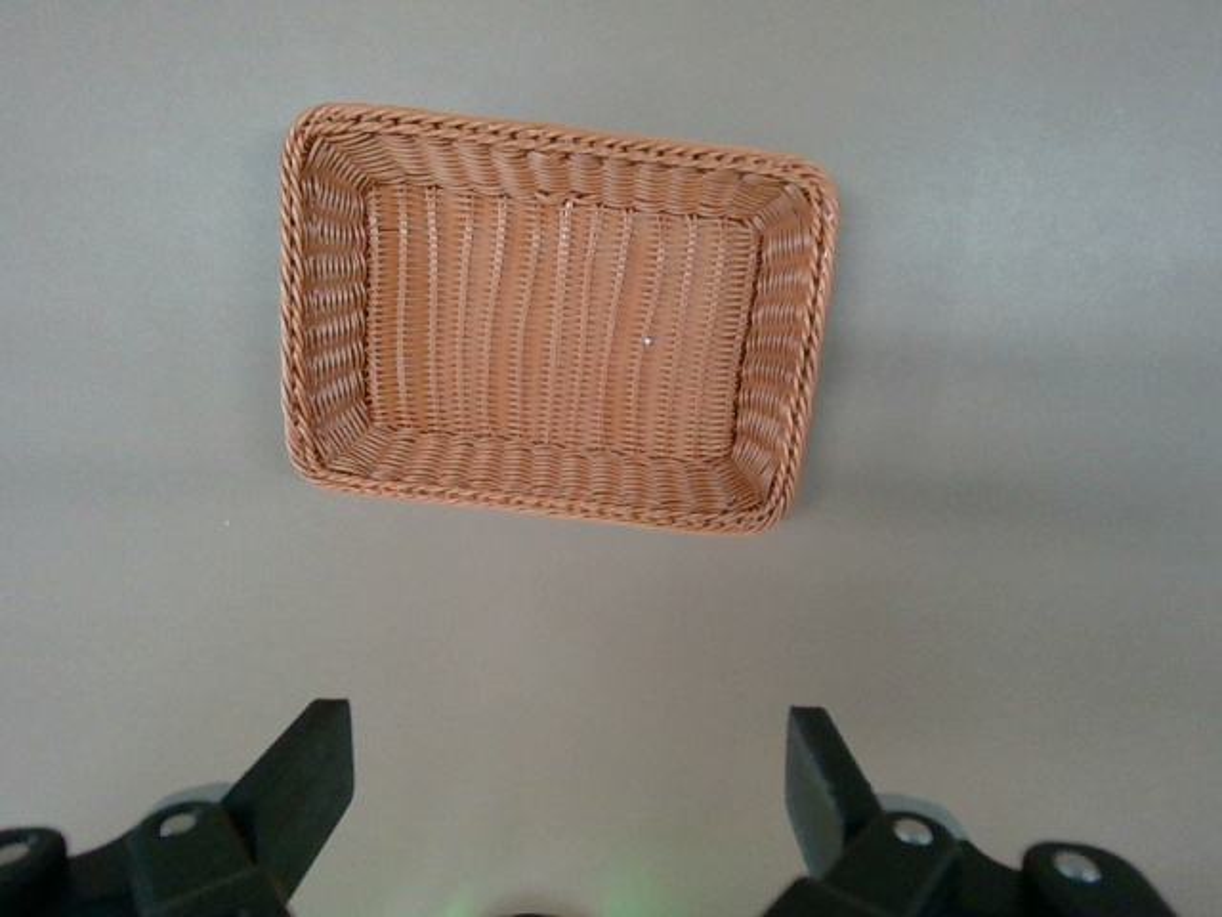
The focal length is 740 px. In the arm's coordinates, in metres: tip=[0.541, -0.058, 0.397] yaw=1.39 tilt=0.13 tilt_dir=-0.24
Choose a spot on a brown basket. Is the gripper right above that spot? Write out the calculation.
Brown basket: at (554, 136)
Going straight down, the gripper lands at: (606, 434)
Offset right in the picture ≈ -0.025 m
Offset up in the picture ≈ 0.196 m
Picture right, in the arm's axes = (cos(yaw), sin(yaw)) = (cos(1.39), sin(1.39)) = (0.180, 0.984)
Picture up, in the arm's axes = (-sin(yaw), cos(yaw)) = (-0.984, 0.180)
Move = offset right × picture right + offset up × picture up = -0.025 × (0.180, 0.984) + 0.196 × (-0.984, 0.180) = (-0.197, 0.011) m
Target = tip + move = (0.541, -0.058) + (-0.197, 0.011) = (0.344, -0.047) m
Length of the move = √((-0.197)² + 0.011²) = 0.197 m
Lined up (within 0.02 m)? 0.197 ≥ 0.02, so no
